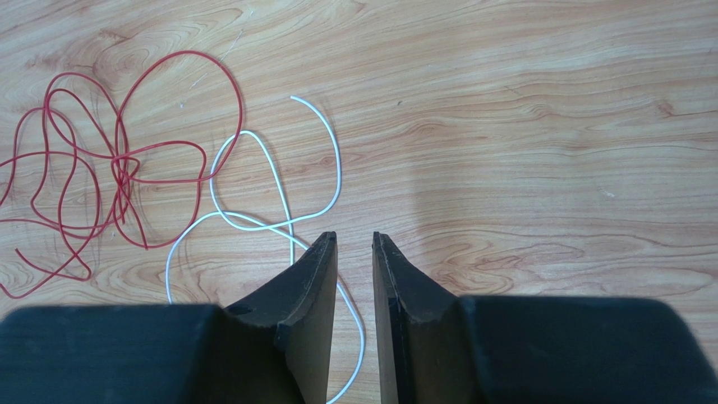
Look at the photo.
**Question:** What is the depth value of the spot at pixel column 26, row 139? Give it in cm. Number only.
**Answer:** 33.0

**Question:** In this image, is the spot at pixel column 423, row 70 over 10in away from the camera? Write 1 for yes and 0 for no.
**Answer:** 0

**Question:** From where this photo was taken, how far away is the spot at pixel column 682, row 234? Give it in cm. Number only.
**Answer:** 16.8

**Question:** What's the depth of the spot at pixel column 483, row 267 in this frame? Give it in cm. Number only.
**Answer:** 19.8

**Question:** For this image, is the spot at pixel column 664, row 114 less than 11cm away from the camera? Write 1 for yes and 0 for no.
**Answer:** 0

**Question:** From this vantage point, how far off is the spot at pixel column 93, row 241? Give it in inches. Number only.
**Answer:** 12.0

